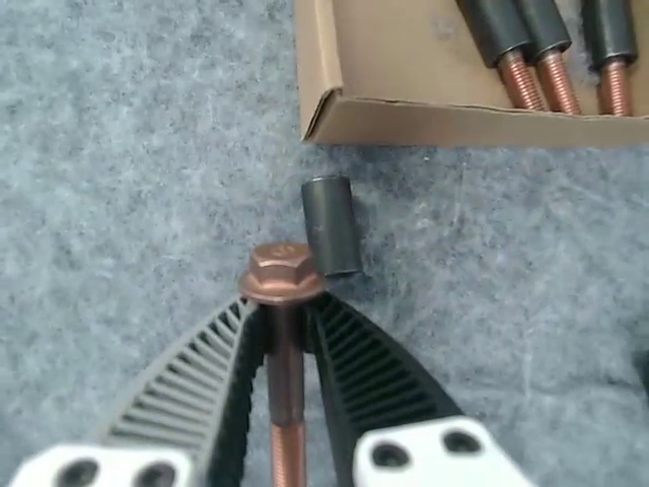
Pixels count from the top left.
Quick one: the clamped bolt near <286, 375> or the surface at <273, 235>, which is farther out from the camera?
the surface at <273, 235>
Check whether the distance from the camera to the surface at <53, 135> is below 270 mm.
yes
Tell me the distance from the camera to the surface at <247, 127>.
roughly 192 mm
The surface at <409, 459> or the surface at <559, 464>: which one is farther away from the camera?
the surface at <559, 464>
What distance is the surface at <476, 372> from the camera at?
roughly 190 mm
Measure how far the clamped bolt near <286, 375> and the surface at <53, 135> are from each other.
roughly 133 mm
